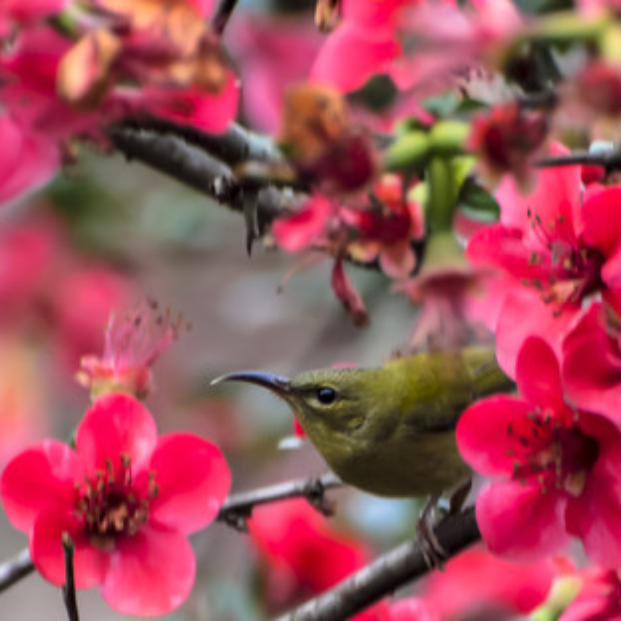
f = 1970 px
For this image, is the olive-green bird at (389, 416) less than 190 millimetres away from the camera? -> no
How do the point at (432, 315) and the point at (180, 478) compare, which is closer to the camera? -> point at (432, 315)
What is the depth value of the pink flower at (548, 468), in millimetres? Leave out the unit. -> 339
